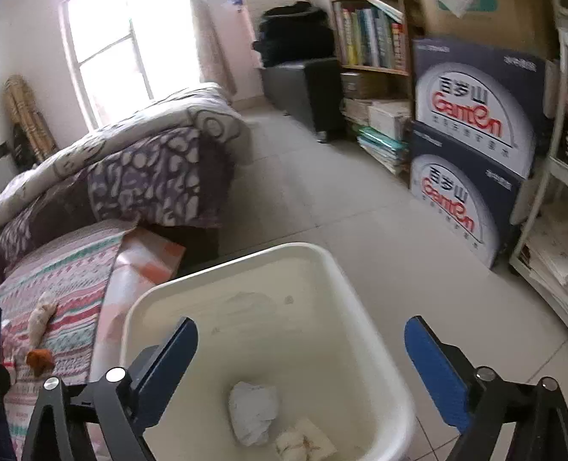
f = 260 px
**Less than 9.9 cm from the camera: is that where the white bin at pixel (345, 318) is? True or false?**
False

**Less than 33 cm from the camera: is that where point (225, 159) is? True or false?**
False

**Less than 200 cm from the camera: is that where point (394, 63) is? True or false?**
True

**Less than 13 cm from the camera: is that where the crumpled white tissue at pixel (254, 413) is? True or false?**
False

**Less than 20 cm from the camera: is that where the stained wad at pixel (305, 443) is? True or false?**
False

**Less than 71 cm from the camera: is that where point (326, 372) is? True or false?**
True

